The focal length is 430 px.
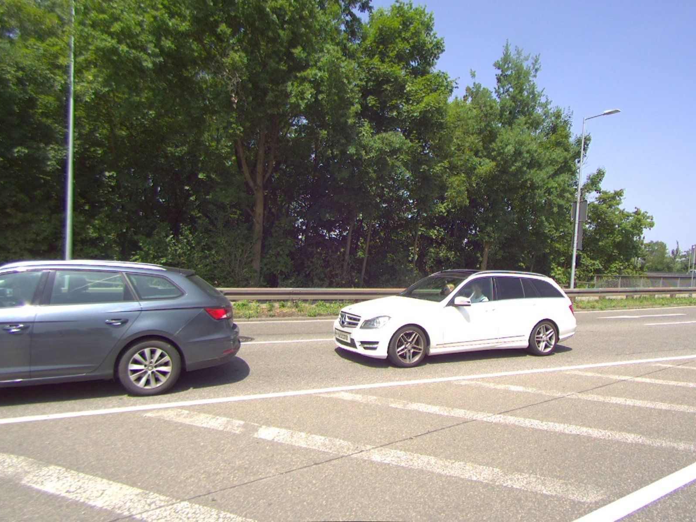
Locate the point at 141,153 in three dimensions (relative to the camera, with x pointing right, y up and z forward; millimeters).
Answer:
(-8891, 4462, 18753)

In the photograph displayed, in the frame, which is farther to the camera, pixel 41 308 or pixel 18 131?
pixel 18 131

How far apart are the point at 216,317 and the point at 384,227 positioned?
2452cm

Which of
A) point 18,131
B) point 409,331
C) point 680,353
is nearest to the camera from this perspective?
point 409,331

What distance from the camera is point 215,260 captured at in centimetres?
1567

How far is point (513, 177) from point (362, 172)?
321 inches

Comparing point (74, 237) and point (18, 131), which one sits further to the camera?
point (74, 237)

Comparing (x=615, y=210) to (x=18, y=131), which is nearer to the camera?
(x=18, y=131)

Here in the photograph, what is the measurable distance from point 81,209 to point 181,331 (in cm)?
1375

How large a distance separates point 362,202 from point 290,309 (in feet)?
17.0

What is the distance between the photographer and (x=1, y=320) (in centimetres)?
437

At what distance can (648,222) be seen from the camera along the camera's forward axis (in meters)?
23.7

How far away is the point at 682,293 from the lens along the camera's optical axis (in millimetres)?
21075

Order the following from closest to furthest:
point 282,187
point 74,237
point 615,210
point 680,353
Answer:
point 680,353 < point 74,237 < point 282,187 < point 615,210

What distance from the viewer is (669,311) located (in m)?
15.1

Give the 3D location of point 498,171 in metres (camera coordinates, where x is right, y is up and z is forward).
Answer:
(6.80, 3.90, 19.18)

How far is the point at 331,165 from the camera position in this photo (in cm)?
1323

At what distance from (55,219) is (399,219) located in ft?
54.7

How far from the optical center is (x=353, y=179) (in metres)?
13.9

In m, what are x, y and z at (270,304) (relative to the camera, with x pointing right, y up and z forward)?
(-2.19, -1.19, 12.25)

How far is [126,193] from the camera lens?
62.2 ft

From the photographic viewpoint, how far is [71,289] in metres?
5.86

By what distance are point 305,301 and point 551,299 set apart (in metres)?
6.98
